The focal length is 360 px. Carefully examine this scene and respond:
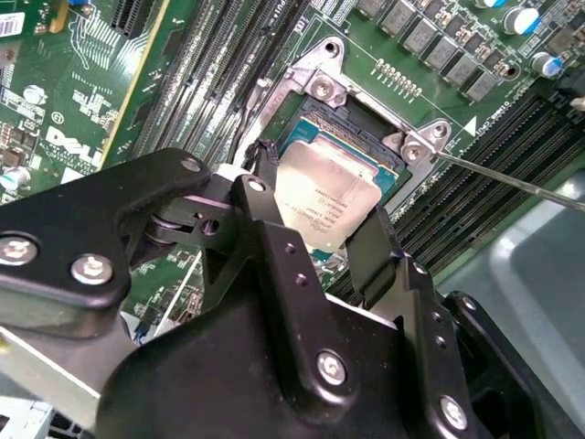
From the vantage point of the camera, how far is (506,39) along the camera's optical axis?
0.435 ft

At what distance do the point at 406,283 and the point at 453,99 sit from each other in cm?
8.1

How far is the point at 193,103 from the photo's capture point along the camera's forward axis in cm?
14.8

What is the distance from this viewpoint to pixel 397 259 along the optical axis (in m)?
0.129

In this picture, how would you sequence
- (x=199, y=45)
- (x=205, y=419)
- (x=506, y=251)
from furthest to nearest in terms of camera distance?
(x=506, y=251) > (x=199, y=45) > (x=205, y=419)

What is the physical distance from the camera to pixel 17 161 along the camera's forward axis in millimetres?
166

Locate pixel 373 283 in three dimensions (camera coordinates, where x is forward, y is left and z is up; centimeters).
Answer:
(13.3, -3.0, -2.4)

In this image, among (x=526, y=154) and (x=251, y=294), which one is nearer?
(x=251, y=294)

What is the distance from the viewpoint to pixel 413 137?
149 mm

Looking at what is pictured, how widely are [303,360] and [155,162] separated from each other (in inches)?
2.68

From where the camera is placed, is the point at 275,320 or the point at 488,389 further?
the point at 488,389

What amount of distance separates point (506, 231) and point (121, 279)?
0.177 metres

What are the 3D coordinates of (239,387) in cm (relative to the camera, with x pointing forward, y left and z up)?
(6.0, 0.9, -2.8)

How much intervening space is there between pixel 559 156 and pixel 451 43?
0.072 m

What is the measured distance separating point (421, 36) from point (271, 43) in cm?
5.4

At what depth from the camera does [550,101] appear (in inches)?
5.14

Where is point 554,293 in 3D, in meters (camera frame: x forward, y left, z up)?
(0.145, -0.107, -0.031)

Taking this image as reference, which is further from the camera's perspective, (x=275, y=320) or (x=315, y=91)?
(x=315, y=91)

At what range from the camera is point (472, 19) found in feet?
0.425

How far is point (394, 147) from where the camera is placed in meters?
0.155

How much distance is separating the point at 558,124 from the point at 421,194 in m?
0.059

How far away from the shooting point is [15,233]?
0.061 metres

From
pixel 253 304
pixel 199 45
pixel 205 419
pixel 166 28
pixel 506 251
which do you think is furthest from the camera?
pixel 506 251
